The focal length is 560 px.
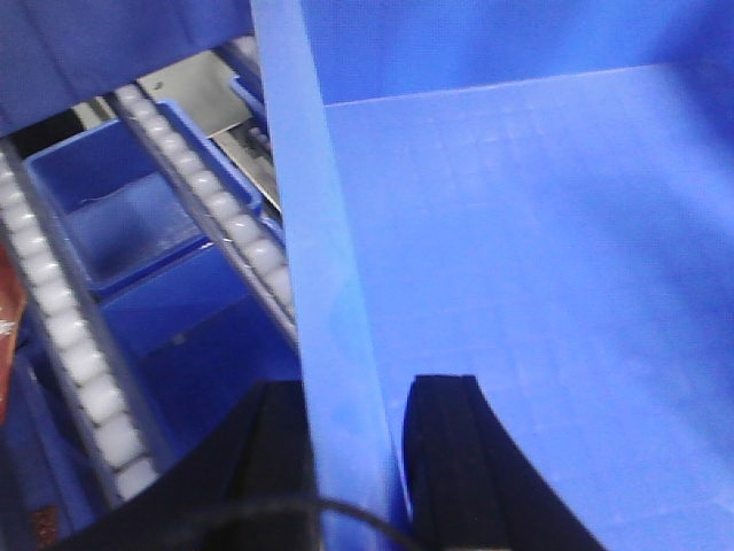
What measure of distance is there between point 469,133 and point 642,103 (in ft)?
0.42

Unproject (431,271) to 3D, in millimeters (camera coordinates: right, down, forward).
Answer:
(42, 11, 302)

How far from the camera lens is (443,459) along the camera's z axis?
86 millimetres

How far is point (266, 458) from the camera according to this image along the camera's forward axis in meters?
0.09

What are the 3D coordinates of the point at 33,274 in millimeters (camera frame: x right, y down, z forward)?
(-267, 20, 476)

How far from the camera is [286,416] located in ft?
0.33

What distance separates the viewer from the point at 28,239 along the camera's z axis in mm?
507

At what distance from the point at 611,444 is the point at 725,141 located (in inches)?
9.20

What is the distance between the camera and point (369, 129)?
35.4 cm

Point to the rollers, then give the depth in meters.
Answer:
(80,367), 0.417 meters

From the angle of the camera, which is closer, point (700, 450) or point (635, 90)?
point (700, 450)

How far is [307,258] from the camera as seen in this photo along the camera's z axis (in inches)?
4.68

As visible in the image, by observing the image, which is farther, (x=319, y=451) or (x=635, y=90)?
(x=635, y=90)

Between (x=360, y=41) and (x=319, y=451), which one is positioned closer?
(x=319, y=451)

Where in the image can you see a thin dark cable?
(288, 505)

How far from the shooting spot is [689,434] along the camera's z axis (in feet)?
0.88

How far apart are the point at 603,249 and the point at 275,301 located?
9.42 inches

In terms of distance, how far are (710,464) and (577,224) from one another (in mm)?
134

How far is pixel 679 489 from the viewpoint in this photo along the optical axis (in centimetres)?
25.9
